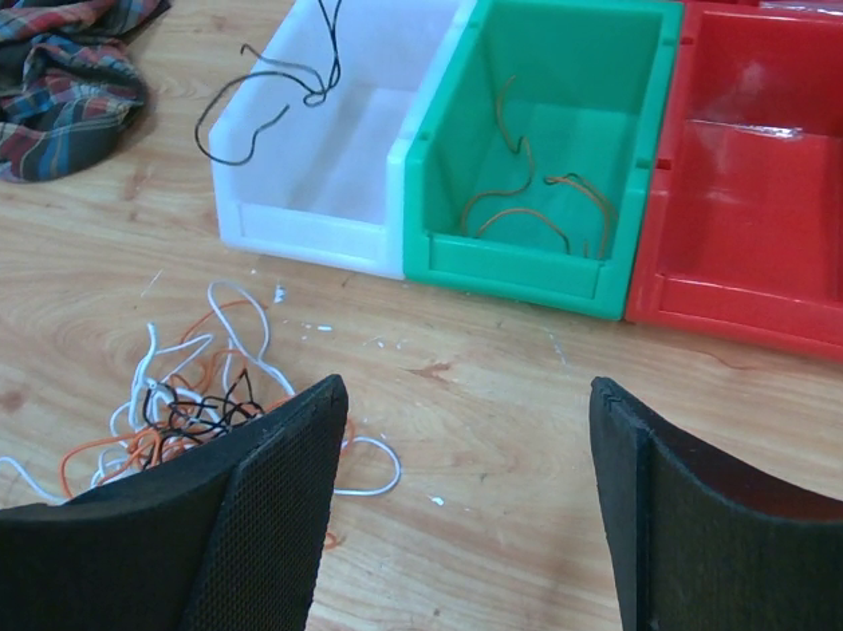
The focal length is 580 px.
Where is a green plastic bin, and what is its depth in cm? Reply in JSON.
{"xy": [558, 73], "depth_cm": 37.6}
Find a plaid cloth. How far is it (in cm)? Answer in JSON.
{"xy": [36, 87], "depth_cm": 44.3}
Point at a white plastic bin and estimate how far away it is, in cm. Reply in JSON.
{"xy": [337, 153], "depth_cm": 40.8}
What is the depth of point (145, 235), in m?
0.40
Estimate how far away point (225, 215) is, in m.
0.34
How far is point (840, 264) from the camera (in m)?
0.31
